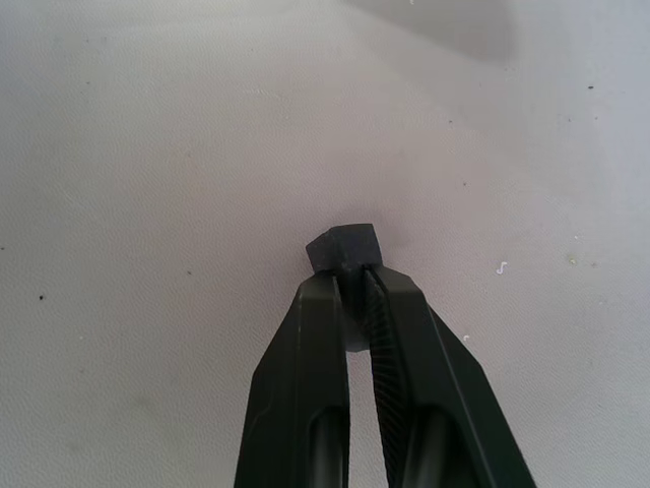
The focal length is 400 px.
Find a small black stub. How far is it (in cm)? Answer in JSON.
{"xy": [343, 248], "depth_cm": 9.4}
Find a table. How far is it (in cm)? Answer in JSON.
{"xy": [152, 153], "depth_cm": 10.8}
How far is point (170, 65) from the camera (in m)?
0.115
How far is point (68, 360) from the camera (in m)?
0.096
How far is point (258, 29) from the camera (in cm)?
12.2
